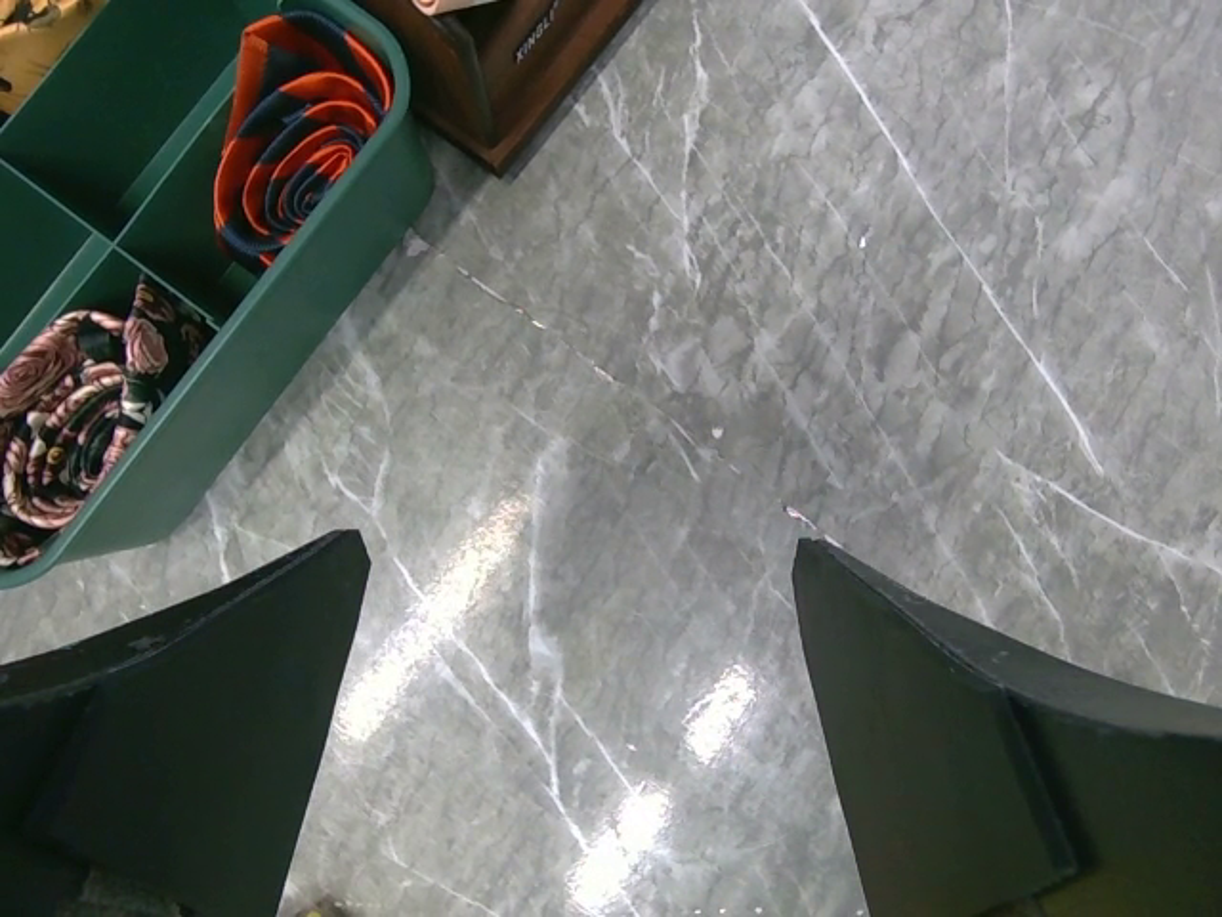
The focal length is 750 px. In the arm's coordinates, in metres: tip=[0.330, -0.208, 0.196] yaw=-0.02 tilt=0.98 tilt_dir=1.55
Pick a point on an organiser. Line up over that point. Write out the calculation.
Organiser: pixel (111, 151)
Spot straight below the gripper: (597, 543)
Offset right in the picture ≈ -0.209 m
Offset up in the picture ≈ 0.162 m
Picture right, in the arm's axes = (cos(yaw), sin(yaw)) = (cos(-0.02), sin(-0.02)) = (1.000, -0.020)
Picture up, in the arm's axes = (-sin(yaw), cos(yaw)) = (0.020, 1.000)
Move = offset right × picture right + offset up × picture up = -0.209 × (1.000, -0.020) + 0.162 × (0.020, 1.000) = (-0.206, 0.166) m
New position = tip + move = (0.330, -0.208) + (-0.206, 0.166) = (0.124, -0.042) m
Length of the move = √((-0.206)² + 0.166²) = 0.265 m
Lined up already (within 0.02 m)? 0.265 ≥ 0.02, so no
